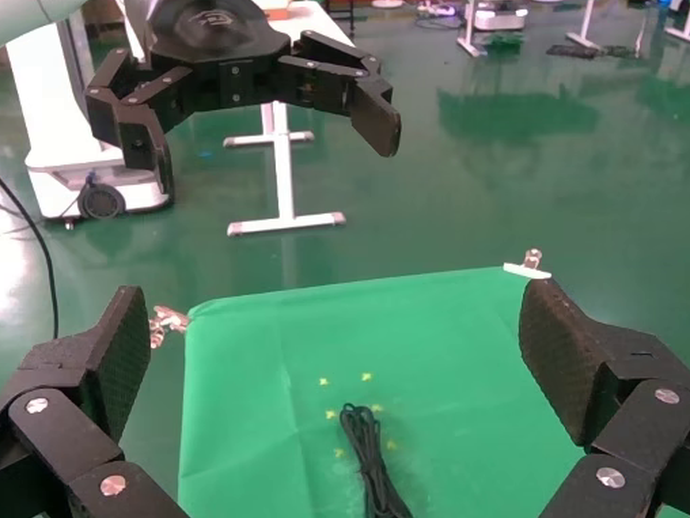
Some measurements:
Which has the lower depth value, point (458, 447) or point (553, 67)? Answer in JSON. -> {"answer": "point (458, 447)"}
Next, the distance between point (610, 30) and point (603, 191). Answer in feet. Answer in JSON. -> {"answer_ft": 7.6}
How far from the camera would you say point (260, 472) is (feet)? Answer in JSON. -> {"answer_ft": 2.2}
